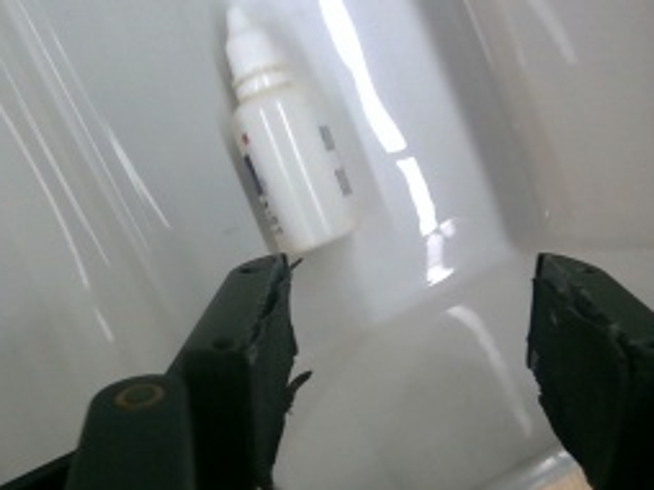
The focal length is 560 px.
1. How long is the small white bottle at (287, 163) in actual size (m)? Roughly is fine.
0.09 metres.
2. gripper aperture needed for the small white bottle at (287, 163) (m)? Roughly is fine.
0.03 metres.
